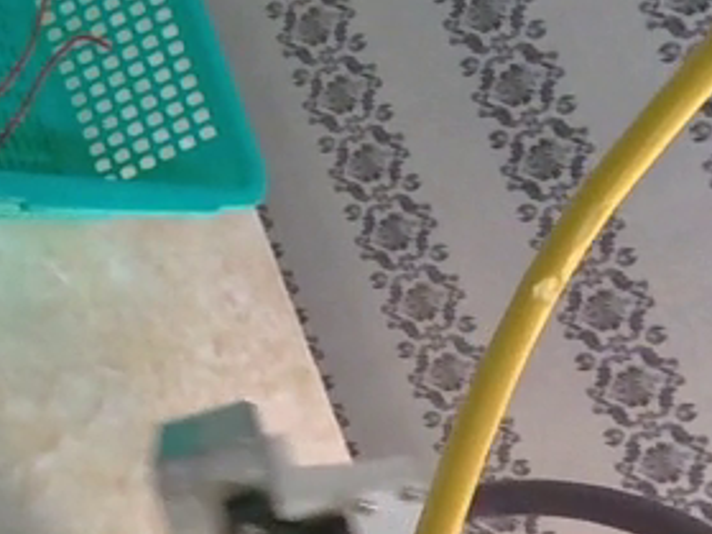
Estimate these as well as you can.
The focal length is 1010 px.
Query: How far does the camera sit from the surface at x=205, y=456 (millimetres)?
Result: 197 millimetres.
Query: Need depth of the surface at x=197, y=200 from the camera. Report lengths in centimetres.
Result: 51.9 centimetres.
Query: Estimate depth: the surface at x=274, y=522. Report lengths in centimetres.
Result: 19.3 centimetres.
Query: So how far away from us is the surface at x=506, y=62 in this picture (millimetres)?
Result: 771 millimetres.
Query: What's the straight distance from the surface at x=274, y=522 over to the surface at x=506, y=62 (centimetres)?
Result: 62.5 centimetres.
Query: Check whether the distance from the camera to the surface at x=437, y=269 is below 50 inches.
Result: Yes.
